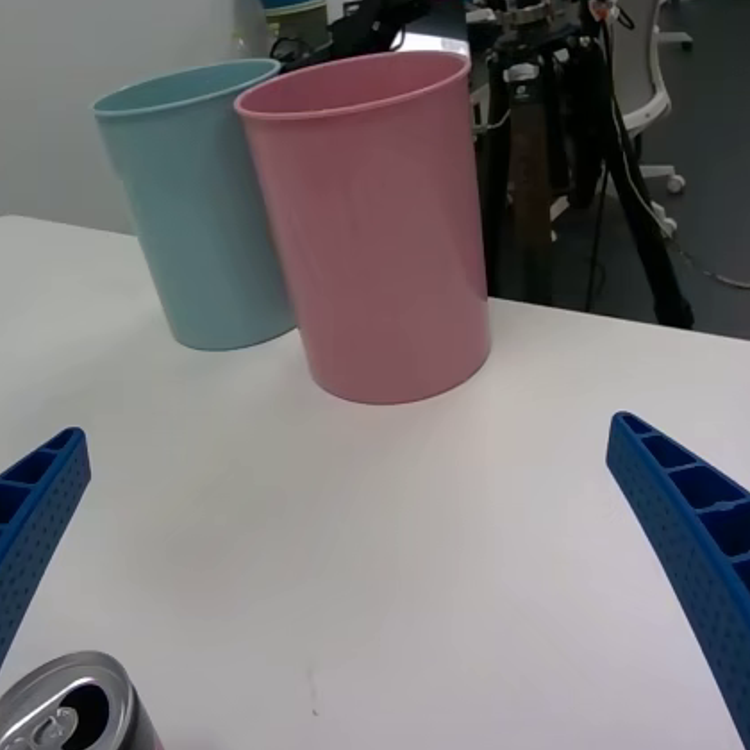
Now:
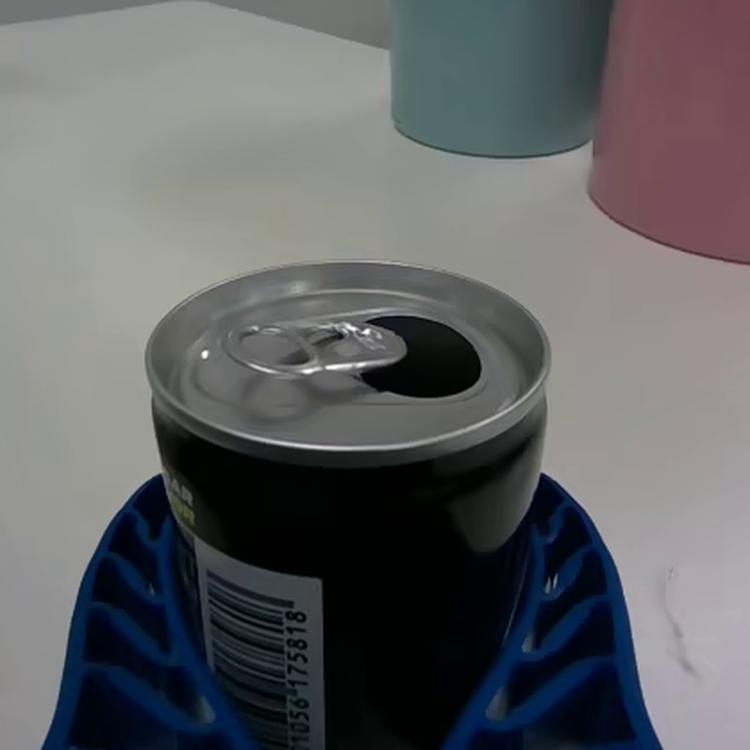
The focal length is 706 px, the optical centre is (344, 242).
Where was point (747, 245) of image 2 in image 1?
[396, 392]
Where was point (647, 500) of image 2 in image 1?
[309, 613]
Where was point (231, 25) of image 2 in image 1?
[35, 241]
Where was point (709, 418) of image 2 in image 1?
[354, 541]
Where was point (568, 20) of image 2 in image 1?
[263, 245]
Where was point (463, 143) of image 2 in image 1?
[219, 342]
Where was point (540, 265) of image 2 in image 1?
[266, 445]
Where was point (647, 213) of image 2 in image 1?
[334, 382]
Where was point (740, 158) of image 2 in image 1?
[368, 343]
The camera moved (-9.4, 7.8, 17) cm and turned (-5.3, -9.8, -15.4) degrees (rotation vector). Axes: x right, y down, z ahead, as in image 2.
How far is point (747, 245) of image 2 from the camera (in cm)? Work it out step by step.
Match in image 1: (396, 392)
Lens distortion: small
Corrected for the turn = (396, 392) rotated by (5.3, 9.8, 15.4) degrees = (483, 353)
Parallax in x = 483 − 747 = -264 px
Pixels from centre = 483 − 344 = 139 px
Depth = (focal length × move right − pixels from centre × move ahead) ÷ parallax = (706 × (-9.4) − 139 × 17) ÷ (-264) = (-6636.4 − 2363) ÷ (-264) = -8999.4 ÷ (-264) = 34.1 cm
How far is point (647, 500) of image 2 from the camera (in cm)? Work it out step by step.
Match in image 1: (309, 613)
Lens distortion: small
Corrected for the turn = (309, 613) rotated by (5.3, 9.8, 15.4) degrees = (343, 527)
Parallax in x = 343 − 647 = -304 px
Pixels from centre = 343 − 344 = -1 px
Depth = (focal length × move right − pixels from centre × move ahead) ÷ parallax = (706 × (-9.4) − (-1) × 17) ÷ (-304) = (-6636.4 − (-17)) ÷ (-304) = -6619.4 ÷ (-304) = 21.8 cm
